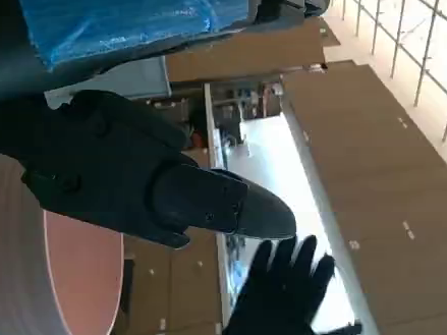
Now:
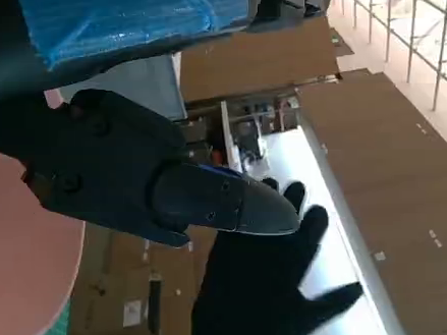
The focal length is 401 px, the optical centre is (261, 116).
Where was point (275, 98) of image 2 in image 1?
[259, 83]
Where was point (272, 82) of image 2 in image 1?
[257, 68]
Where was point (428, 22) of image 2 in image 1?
[415, 18]
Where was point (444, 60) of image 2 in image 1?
[429, 57]
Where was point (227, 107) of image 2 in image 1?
[211, 90]
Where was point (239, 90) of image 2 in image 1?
[224, 74]
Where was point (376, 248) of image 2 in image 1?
[350, 237]
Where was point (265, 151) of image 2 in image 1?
[246, 136]
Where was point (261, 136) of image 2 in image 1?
[243, 122]
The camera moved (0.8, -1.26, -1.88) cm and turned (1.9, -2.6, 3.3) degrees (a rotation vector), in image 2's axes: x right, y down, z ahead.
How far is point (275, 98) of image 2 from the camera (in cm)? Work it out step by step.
Match in image 1: (259, 83)
Lens distortion: small
Without the rotation = (259, 83) rotated by (-1.9, 2.6, -3.3) degrees = (276, 96)
Shift in y = 96 - 98 = -2 px, too small to triangulate
Estimated depth ≈ 381.0 cm
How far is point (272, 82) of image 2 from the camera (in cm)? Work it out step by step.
Match in image 1: (257, 68)
Lens distortion: small
Without the rotation = (257, 68) rotated by (-1.9, 2.6, -3.3) degrees = (273, 81)
Shift in x = 273 - 272 = 1 px, too small to triangulate
Estimated depth ≈ 364.4 cm
